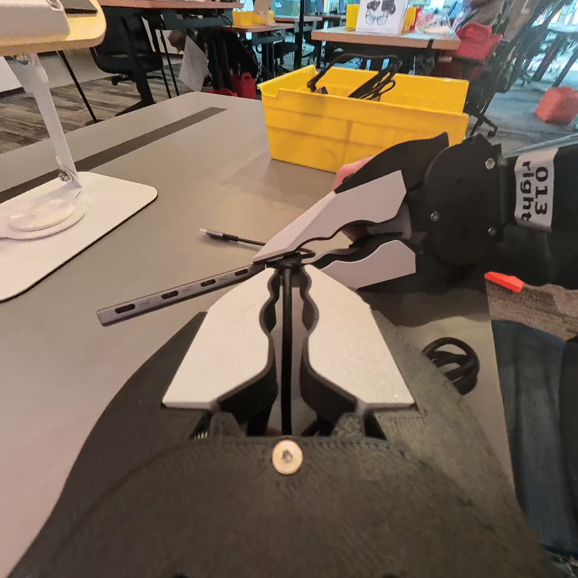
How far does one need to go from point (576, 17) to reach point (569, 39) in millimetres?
288

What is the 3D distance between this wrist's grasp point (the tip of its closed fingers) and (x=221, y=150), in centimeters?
41.5

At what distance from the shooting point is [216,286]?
0.141 metres

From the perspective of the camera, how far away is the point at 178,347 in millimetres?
78

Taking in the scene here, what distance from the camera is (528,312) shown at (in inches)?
43.32

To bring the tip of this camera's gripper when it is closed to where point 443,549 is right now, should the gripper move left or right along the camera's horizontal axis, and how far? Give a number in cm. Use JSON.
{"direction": "right", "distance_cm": 2.4}

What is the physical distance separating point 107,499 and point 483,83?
2780mm

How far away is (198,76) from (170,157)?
11.404 ft

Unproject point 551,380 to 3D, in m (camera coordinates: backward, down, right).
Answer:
(-0.223, 0.084, 0.241)

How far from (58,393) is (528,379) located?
392mm

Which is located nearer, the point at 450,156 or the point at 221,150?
the point at 450,156

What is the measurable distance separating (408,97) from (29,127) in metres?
3.696

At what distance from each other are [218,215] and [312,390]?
11.58 inches

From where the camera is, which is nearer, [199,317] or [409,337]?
[199,317]

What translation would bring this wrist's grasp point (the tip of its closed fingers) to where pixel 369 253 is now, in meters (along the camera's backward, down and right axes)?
(-0.011, -0.012, 0.051)

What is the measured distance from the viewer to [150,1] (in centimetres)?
153.6

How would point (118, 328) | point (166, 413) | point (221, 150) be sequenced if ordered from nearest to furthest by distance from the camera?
point (166, 413), point (118, 328), point (221, 150)

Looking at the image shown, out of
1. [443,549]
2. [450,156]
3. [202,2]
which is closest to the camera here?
[443,549]

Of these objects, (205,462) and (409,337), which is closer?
(205,462)

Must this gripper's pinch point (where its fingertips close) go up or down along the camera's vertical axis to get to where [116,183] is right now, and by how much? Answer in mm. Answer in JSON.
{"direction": "up", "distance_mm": 144}

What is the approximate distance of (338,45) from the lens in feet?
4.619

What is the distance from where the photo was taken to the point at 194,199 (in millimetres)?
340

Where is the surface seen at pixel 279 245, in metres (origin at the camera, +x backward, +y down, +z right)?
(-0.147, -0.026, -0.006)

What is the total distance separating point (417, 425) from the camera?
5.8 cm

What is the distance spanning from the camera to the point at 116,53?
2.211 meters

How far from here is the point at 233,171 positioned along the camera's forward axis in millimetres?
401

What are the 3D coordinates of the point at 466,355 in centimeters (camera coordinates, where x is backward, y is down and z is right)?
(-19.2, 5.2, 14.1)
